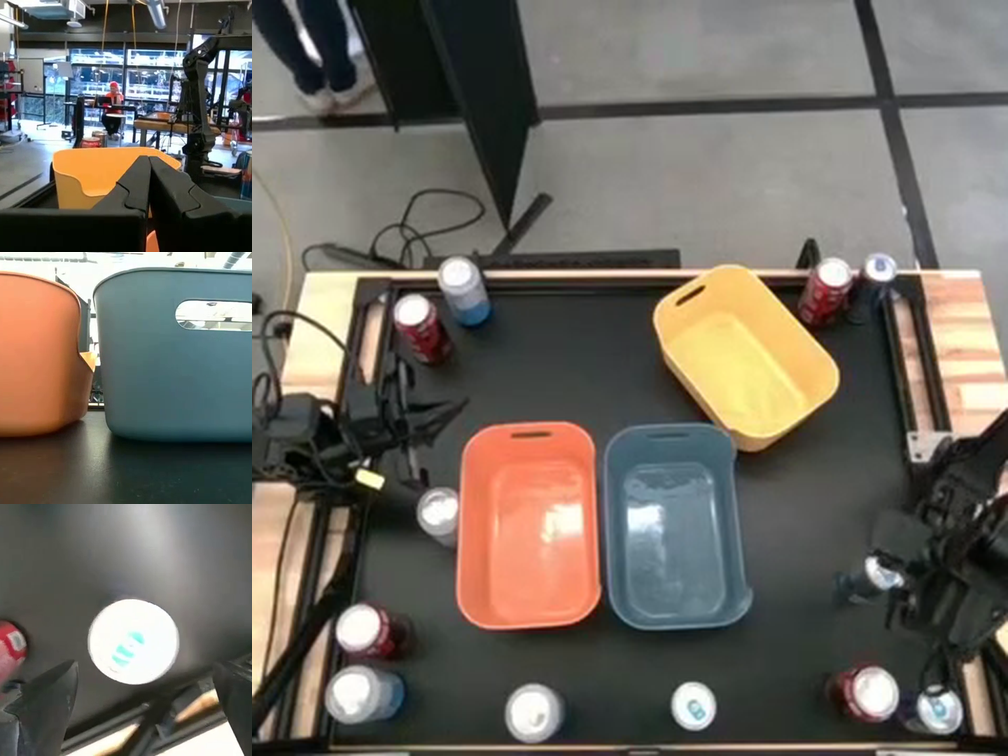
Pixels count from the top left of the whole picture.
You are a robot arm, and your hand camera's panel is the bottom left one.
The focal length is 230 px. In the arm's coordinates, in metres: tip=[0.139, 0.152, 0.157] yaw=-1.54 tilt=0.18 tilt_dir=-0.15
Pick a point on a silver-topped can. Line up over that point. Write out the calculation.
Silver-topped can: pixel (134, 641)
Spot straight below the gripper: (134, 636)
Gap right in the image ≈ -0.001 m
Gap up in the image ≈ -0.005 m
Image right, in the arm's axes = (cos(yaw), sin(yaw)) = (cos(-1.54), sin(-1.54)) = (0.031, -1.000)
Image up, in the arm's axes = (-sin(yaw), cos(yaw)) = (1.000, 0.031)
Move = gap right × image right + gap up × image up = -0.001 × (0.031, -1.000) + (-0.005) × (1.000, 0.031) = (-0.005, 0.001) m
Goal = tip + move = (0.139, 0.152) + (-0.005, 0.001) = (0.134, 0.153) m
Distance to move = √((-0.005)² + 0.001²) = 0.005 m
Already lined up (within 0.02 m)? 0.005 < 0.02, so yes
